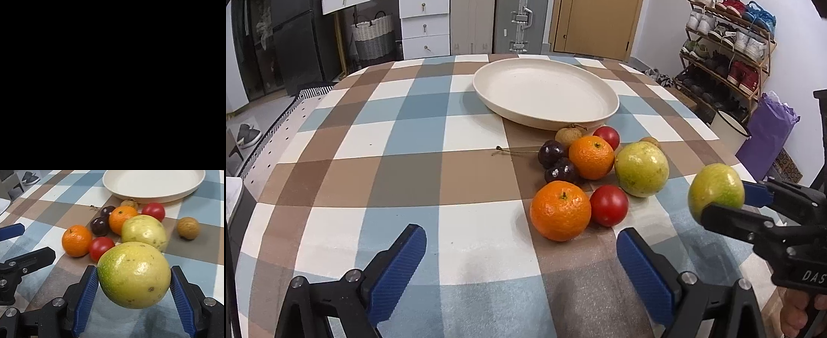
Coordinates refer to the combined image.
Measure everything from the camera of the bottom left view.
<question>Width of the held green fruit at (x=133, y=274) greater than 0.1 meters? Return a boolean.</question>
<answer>False</answer>
